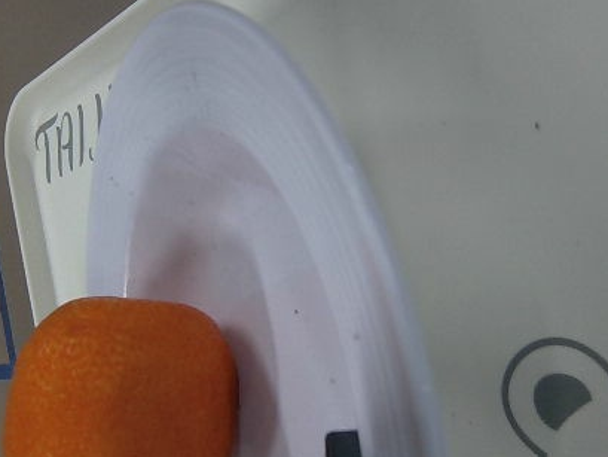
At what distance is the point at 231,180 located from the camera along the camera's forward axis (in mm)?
208

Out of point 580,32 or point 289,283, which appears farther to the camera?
point 289,283

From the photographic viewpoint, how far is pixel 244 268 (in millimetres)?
220

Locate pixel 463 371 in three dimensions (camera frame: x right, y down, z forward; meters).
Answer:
(0.047, 0.043, 0.205)

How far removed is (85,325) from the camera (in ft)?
0.685

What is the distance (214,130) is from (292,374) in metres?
0.074

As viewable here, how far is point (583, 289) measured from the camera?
0.179 meters

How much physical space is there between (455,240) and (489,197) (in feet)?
0.056

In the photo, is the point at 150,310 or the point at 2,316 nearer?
the point at 150,310

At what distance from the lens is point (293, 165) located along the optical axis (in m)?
0.143

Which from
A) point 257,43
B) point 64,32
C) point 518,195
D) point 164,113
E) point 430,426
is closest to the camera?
point 430,426

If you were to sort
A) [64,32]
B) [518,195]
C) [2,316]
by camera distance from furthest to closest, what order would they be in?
[2,316] → [64,32] → [518,195]

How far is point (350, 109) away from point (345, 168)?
102 millimetres

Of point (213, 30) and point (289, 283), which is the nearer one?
point (213, 30)

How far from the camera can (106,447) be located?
0.194m

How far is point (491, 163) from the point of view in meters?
0.193

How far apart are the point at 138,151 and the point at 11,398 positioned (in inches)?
3.48

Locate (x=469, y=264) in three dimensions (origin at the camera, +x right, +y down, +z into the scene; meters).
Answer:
(0.048, 0.010, 0.201)

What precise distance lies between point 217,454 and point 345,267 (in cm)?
11.3

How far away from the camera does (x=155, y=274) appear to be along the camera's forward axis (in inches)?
10.36

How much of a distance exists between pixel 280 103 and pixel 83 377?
0.340ft

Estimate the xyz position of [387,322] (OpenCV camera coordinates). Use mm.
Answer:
(14, 16, 117)

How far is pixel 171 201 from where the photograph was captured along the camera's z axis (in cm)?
23.8
